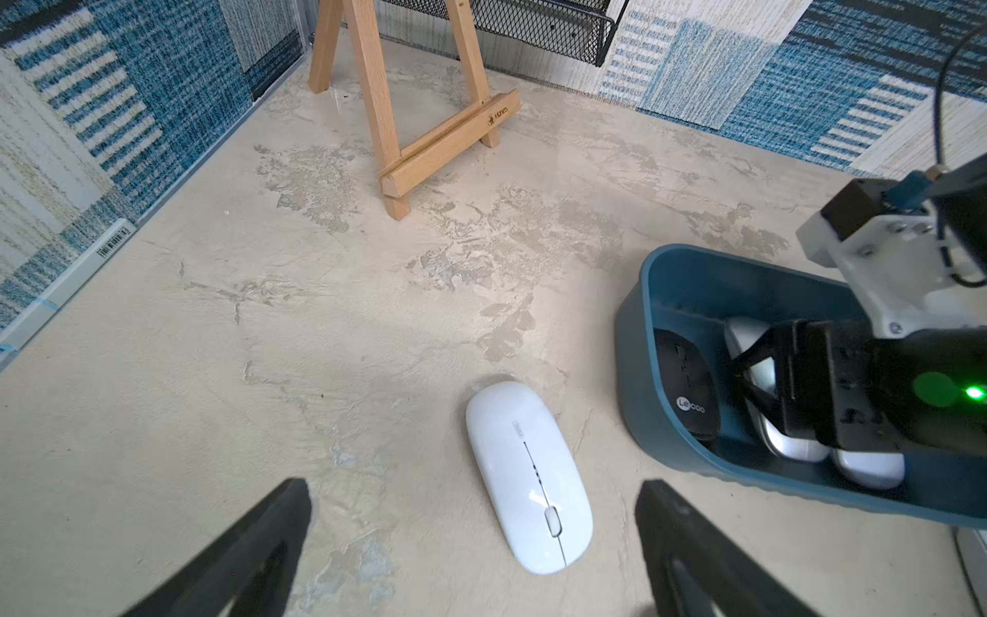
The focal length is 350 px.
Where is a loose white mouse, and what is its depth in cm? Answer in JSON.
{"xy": [529, 475], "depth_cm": 20.9}
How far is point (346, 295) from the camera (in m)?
0.283
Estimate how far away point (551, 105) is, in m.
0.467
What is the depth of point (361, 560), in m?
0.200
